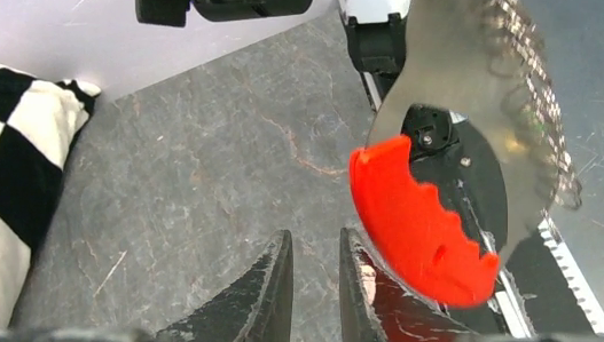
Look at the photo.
Is the gap between the camera and the spot at pixel (300, 275) smaller than 100 centimetres?
yes
Is the gap between the camera and the spot at pixel (76, 54) smaller than 200 centimetres?
yes
Is the gap between the camera and the spot at pixel (528, 73) smaller than 30 centimetres?
yes
Is the gap between the camera and the spot at pixel (257, 135) smaller than 100 centimetres?
yes
Is the gap between the camera and the spot at pixel (146, 132) smaller than 56 centimetres?
no
Is the gap between the camera and the spot at pixel (224, 331) smaller than 6 centimetres?
no
